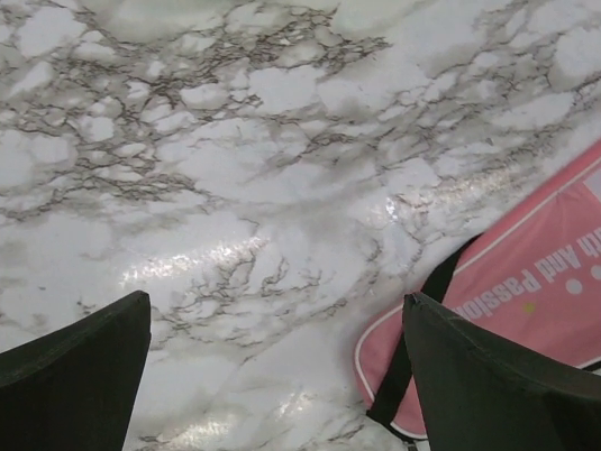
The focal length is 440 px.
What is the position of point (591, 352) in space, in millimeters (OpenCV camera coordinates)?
(221, 97, 329)

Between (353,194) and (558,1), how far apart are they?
25.1 cm

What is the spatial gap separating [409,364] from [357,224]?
117 millimetres

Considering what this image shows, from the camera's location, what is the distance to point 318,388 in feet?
1.143

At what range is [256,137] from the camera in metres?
0.372

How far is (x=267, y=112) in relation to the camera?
14.74 inches

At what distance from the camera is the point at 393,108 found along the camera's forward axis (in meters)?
0.378

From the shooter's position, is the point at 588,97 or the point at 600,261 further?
the point at 588,97

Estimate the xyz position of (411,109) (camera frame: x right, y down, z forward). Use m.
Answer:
(0.094, -0.098, 0.378)

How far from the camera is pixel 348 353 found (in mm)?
352

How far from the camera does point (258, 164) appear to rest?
1.210 ft

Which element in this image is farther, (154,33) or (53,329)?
(154,33)

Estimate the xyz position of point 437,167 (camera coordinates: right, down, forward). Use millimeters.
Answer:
(115, -48, 373)

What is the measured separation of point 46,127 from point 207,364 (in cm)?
23.9

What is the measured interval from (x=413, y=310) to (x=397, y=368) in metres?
0.204

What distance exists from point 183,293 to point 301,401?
0.423ft

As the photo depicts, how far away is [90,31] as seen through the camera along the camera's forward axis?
0.379 meters

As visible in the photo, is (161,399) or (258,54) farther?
(258,54)

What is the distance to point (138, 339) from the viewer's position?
0.134 meters

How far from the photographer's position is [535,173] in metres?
0.374

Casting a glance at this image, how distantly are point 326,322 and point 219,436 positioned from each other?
0.410 feet
